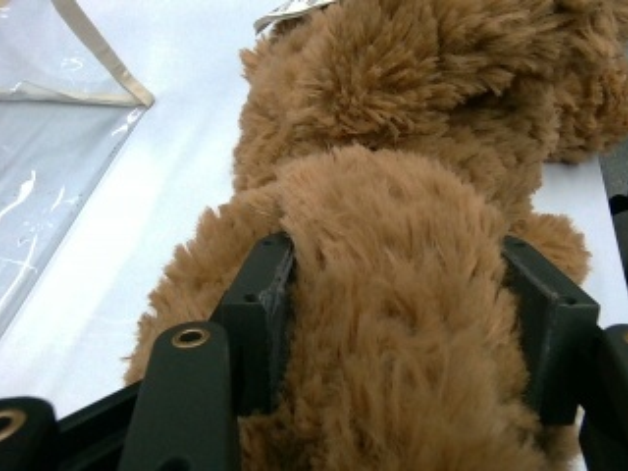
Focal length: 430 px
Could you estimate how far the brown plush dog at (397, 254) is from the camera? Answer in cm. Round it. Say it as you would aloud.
Nine centimetres.
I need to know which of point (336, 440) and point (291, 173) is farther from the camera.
Point (291, 173).
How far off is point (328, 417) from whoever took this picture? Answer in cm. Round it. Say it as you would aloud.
Seven centimetres.
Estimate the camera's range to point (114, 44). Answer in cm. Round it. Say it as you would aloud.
Thirty-six centimetres.
